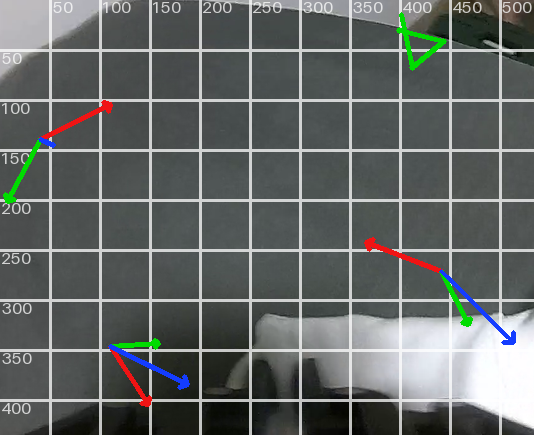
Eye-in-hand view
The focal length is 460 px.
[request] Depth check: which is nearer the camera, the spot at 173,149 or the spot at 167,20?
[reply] the spot at 173,149
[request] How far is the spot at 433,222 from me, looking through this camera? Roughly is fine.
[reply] 8 inches
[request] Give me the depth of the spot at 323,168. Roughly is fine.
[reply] 9 inches
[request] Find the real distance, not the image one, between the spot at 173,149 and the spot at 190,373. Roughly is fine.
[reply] 6 inches
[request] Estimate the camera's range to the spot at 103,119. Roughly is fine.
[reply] 13 inches
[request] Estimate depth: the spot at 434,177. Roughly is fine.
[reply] 8 inches
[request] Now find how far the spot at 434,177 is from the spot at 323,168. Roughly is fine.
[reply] 2 inches
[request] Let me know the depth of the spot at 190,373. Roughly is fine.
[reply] 7 inches
